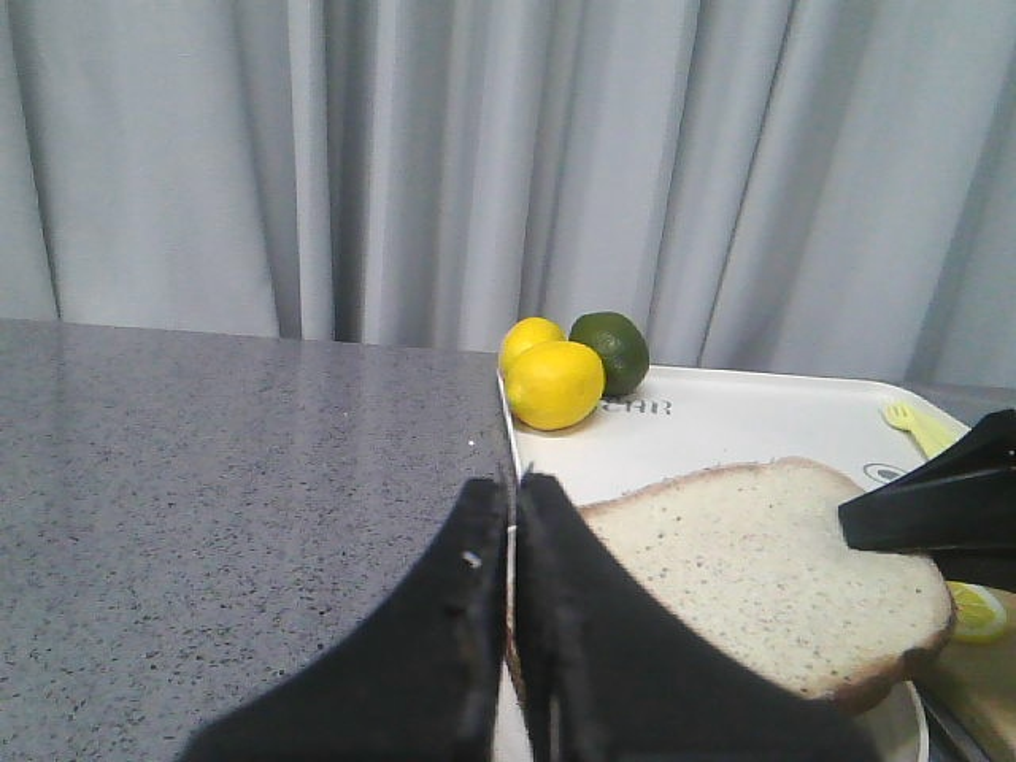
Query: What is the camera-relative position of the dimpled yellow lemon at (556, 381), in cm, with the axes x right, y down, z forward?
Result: 3.3, 2.5, 54.4
